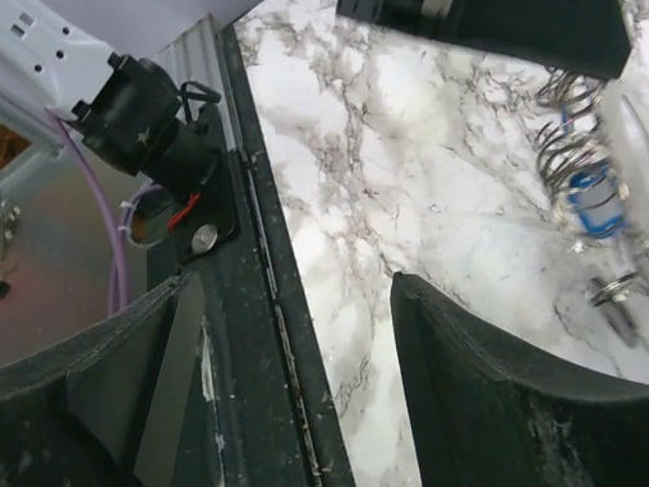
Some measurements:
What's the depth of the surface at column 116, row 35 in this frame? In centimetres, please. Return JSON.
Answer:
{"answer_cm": 67}
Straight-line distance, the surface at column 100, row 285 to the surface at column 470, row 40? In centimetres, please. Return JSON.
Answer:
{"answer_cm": 48}
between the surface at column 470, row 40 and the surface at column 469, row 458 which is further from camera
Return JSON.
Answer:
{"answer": "surface at column 470, row 40"}
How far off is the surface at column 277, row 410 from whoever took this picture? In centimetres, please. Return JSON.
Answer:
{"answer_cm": 35}
